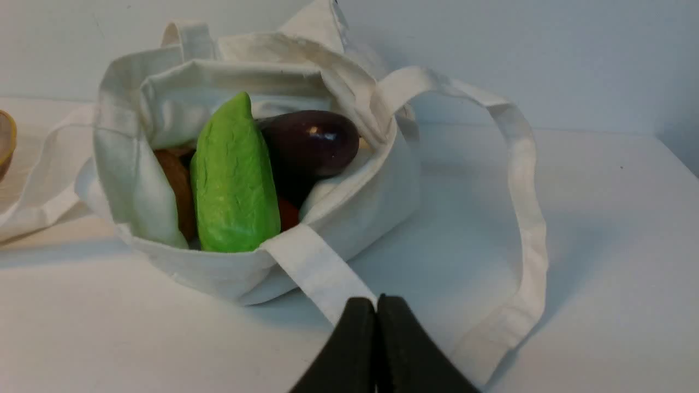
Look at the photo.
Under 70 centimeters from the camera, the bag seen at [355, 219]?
Yes
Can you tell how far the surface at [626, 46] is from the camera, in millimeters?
Approx. 502 millimeters
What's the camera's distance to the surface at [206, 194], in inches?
Approx. 12.0 inches
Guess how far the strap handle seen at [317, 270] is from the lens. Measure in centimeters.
Approx. 25.5 centimeters
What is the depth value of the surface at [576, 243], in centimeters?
Approx. 39.3 centimeters
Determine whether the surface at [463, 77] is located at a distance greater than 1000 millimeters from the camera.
No
